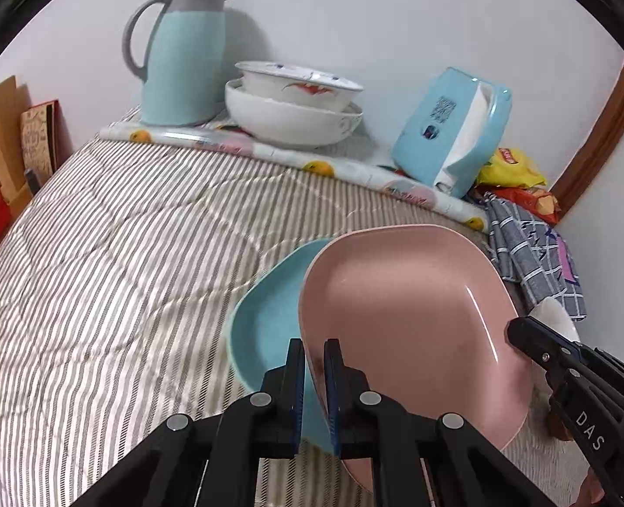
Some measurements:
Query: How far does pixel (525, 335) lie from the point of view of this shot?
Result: around 12.0 centimeters
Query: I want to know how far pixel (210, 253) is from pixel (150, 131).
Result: around 22.0 centimeters
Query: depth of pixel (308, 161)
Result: around 31.2 centimeters
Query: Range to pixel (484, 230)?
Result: around 35.6 centimeters
